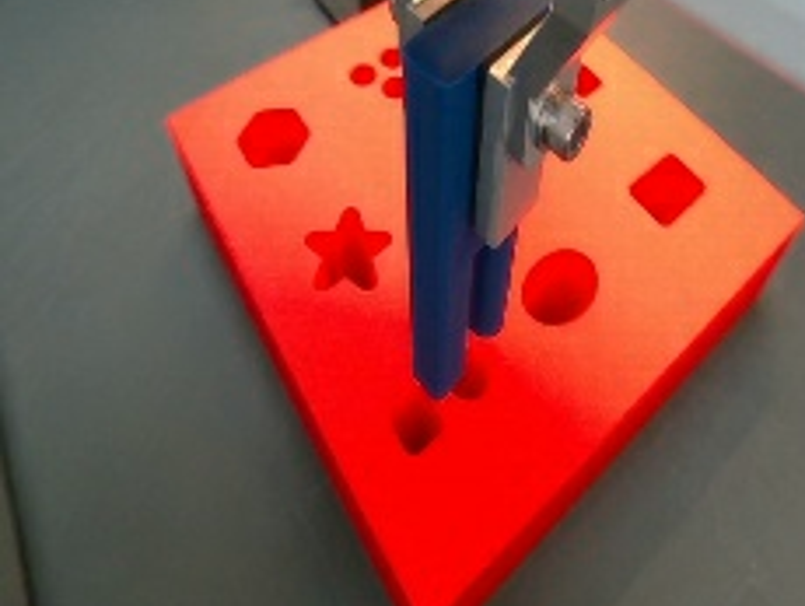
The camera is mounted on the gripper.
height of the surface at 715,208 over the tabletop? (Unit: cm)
5.0 centimetres
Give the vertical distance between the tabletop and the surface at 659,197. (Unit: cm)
3.2 centimetres
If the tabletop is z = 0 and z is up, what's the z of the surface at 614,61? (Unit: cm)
5.0 centimetres
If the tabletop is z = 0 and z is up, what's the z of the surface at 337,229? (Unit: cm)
4.9 centimetres
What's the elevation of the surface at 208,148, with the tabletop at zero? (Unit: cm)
5.0 centimetres
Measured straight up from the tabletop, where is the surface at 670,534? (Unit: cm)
0.0 centimetres
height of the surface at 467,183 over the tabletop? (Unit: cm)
14.3 centimetres
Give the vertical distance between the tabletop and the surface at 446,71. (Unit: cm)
16.7 centimetres
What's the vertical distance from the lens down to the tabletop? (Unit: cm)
23.8 centimetres
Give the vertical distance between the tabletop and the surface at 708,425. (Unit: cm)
0.0 centimetres
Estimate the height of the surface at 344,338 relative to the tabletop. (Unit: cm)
4.9 centimetres
